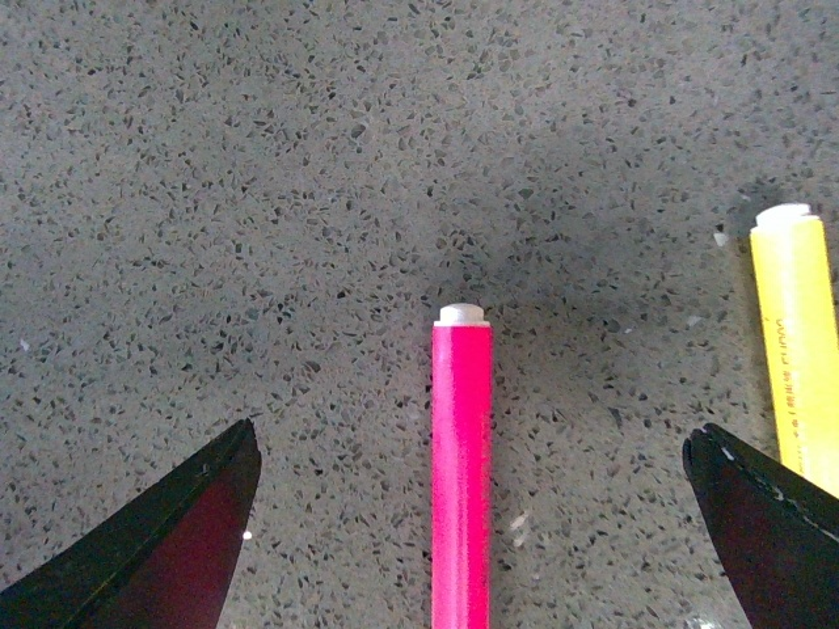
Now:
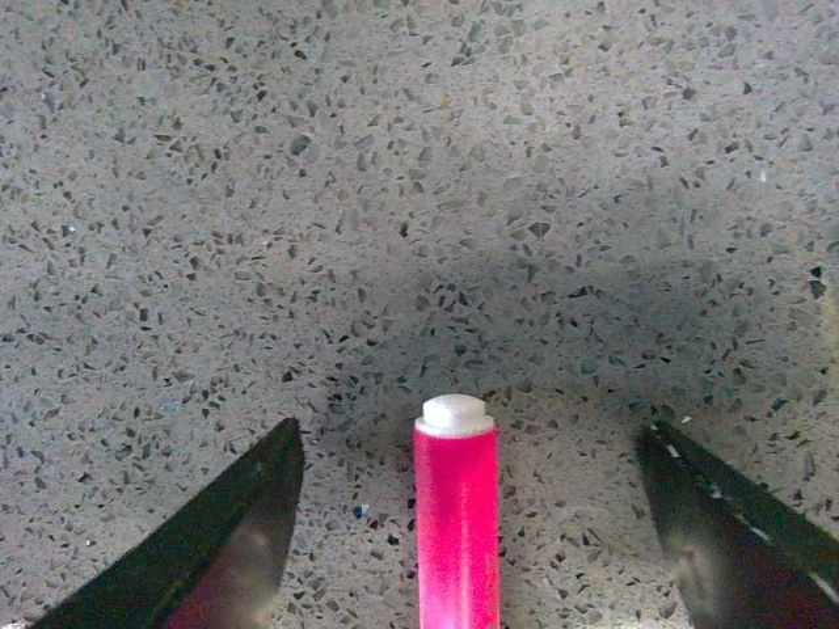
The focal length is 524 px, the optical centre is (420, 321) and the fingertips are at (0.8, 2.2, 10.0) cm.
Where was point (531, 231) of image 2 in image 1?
[520, 194]
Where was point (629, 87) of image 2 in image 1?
[591, 97]
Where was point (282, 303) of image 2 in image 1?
[340, 241]
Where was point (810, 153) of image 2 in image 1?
[715, 146]
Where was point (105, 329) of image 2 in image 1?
[209, 258]
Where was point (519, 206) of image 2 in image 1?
[511, 177]
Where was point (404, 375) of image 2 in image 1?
[426, 294]
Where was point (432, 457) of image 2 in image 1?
[444, 343]
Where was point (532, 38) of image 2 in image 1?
[524, 62]
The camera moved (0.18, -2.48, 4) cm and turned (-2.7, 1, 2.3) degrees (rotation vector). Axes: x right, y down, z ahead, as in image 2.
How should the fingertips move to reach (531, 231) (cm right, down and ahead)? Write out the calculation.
Same point in image 1: (520, 194)
Lens distortion: small
Without the rotation = (520, 194) rotated by (2.7, -1, -2.3) degrees = (506, 164)
Parallax in y = 164 − 231 = -67 px
Pixels from centre = 164 − 321 = -157 px
Depth = (focal length × move down − pixels from centre × move ahead) ÷ parallax = (524 × (-2.48) − (-157) × 4) ÷ (-67) = (-1299.52 − (-628)) ÷ (-67) = -671.52 ÷ (-67) = 10.0 cm
Right of the camera = (x − centre x) × depth ÷ focal length = (531 − 420) × 10.0 ÷ 524 = 2.1 cm
Down from the camera = (y − centre y) × depth ÷ focal length = (231 − 321) × 10.0 ÷ 524 = -1.7 cm
From the fingertips = (right, down, depth) − fingertips = (2.1, -1.7, 10.0) − (0.8, 2.2, 10.0) = (1.3, -3.9, 0.0) cm
Is that point where the fingertips would close? no
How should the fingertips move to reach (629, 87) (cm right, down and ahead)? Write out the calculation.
Same point in image 1: (591, 97)
Lens distortion: small
Without the rotation = (591, 97) rotated by (2.7, -1, -2.3) degrees = (575, 62)
Parallax in x = 575 − 629 = -54 px
Pixels from centre = 575 − 420 = 155 px
Depth = (focal length × move right − pixels from centre × move ahead) ÷ parallax = (524 × 0.18 − 155 × 4) ÷ (-54) = (94.32 − 620) ÷ (-54) = -525.68 ÷ (-54) = 9.7 cm
Right of the camera = (x − centre x) × depth ÷ focal length = (629 − 420) × 9.7 ÷ 524 = 3.9 cm
Down from the camera = (y − centre y) × depth ÷ focal length = (87 − 321) × 9.7 ÷ 524 = -4.3 cm
From the fingertips = (right, down, depth) − fingertips = (3.9, -4.3, 9.7) − (0.8, 2.2, 10.0) = (3.1, -6.5, -0.3) cm
Is that point where the fingertips would close? no
